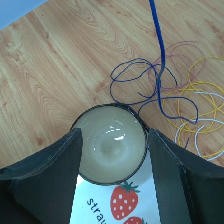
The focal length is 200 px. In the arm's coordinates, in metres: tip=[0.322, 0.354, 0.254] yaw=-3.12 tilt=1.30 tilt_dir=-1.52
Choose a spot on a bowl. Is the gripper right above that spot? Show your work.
Bowl: at (108, 144)
Spot straight below the gripper: (128, 168)
Error right in the image ≈ -0.039 m
Error up in the image ≈ 0.050 m
Image right, in the arm's axes = (cos(yaw), sin(yaw)) = (cos(-3.12), sin(-3.12)) = (-1.000, -0.022)
Image up, in the arm's axes = (-sin(yaw), cos(yaw)) = (0.022, -1.000)
Move = error right × image right + error up × image up = -0.039 × (-1.000, -0.022) + 0.050 × (0.022, -1.000) = (0.040, -0.049) m
Goal = tip + move = (0.322, 0.354) + (0.040, -0.049) = (0.362, 0.305) m
Distance to move = √(0.040² + (-0.049)²) = 0.063 m
Lined up (within 0.02 m)? 0.063 ≥ 0.02, so no
